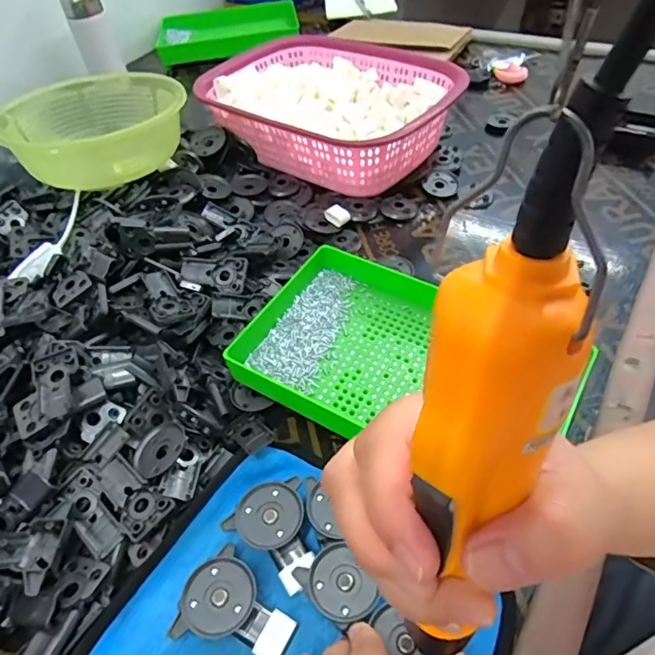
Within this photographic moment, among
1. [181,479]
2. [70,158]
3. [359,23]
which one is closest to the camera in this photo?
[181,479]

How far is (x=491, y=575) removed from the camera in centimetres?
13.9

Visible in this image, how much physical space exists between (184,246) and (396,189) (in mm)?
253

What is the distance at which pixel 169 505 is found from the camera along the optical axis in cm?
34.8

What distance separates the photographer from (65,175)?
53.0cm

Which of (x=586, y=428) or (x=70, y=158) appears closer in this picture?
(x=586, y=428)

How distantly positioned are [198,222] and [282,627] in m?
0.386

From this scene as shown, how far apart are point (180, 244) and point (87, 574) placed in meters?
0.281

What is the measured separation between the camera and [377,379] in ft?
1.345

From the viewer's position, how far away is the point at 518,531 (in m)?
0.141

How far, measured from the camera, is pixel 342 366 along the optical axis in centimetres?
42.1

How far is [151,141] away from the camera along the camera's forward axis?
573 millimetres

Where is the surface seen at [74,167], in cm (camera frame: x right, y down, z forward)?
(-25.5, -16.2, 53.0)

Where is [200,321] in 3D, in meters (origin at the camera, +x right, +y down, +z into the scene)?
(-0.107, -0.005, 0.441)

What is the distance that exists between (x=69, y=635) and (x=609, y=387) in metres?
0.404

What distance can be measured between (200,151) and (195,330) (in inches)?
10.93

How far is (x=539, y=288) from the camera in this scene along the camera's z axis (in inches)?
4.32

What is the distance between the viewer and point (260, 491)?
348 mm

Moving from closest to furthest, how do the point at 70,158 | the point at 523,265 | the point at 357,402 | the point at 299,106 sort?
the point at 523,265
the point at 357,402
the point at 70,158
the point at 299,106

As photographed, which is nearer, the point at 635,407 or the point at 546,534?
the point at 546,534

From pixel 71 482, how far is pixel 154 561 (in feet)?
0.266

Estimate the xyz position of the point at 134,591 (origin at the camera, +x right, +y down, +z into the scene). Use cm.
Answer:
(-12.4, 16.9, 33.7)

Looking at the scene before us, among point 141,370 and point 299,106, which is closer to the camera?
point 141,370
